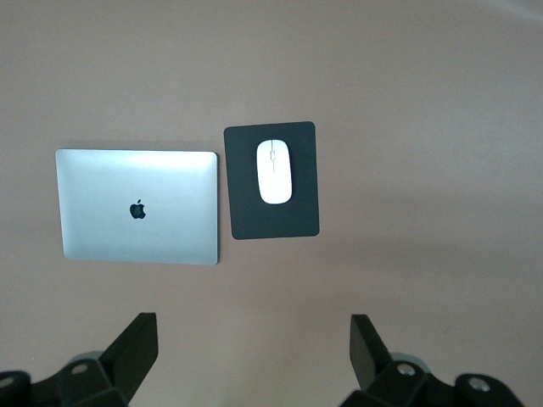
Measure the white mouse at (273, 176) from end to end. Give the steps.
True size ≈ 11.3 cm
Edges: (271, 140), (276, 204)
Apparent size = √((276 − 271)² + (204 − 140)²) = 64 px
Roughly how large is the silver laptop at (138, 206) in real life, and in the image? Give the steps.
True size ≈ 30.5 cm
Edges: (59, 205), (217, 208)
Apparent size = √((217 − 59)² + (208 − 205)²) = 158 px
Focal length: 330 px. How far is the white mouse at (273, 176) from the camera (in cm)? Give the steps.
Depth = focal length × true size ÷ apparent size = 330 × 11.3 ÷ 64 = 58.3 cm
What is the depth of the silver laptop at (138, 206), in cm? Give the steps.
Depth = focal length × true size ÷ apparent size = 330 × 30.5 ÷ 158 = 63.7 cm
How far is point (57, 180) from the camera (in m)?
0.61
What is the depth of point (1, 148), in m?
0.61
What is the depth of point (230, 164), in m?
0.60
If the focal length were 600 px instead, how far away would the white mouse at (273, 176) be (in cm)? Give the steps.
Depth = focal length × true size ÷ apparent size = 600 × 11.3 ÷ 64 = 105.9 cm
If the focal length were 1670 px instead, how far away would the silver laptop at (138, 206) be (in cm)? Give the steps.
Depth = focal length × true size ÷ apparent size = 1670 × 30.5 ÷ 158 = 322.4 cm
